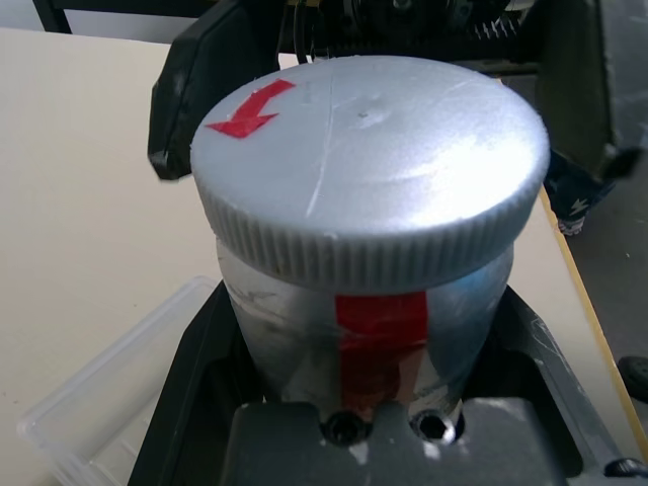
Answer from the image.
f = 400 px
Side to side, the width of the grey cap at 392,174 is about 54 millimetres.
